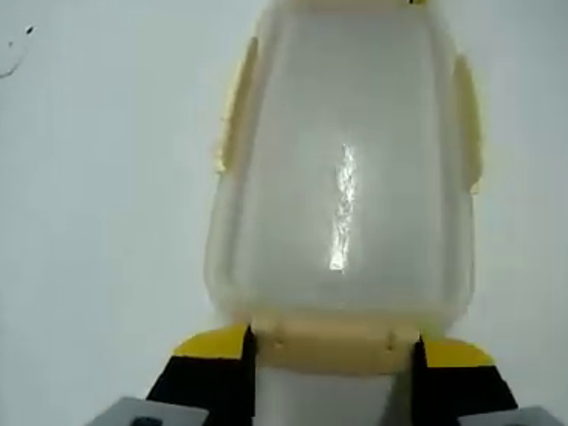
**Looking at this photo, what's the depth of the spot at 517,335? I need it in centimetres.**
About 11.2 cm from the camera.

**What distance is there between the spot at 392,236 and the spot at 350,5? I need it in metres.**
Roughly 0.138 m in a straight line.

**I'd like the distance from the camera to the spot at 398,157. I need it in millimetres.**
Around 139 mm.

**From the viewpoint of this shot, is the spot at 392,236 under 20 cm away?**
Yes.

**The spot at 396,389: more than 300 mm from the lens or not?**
No.

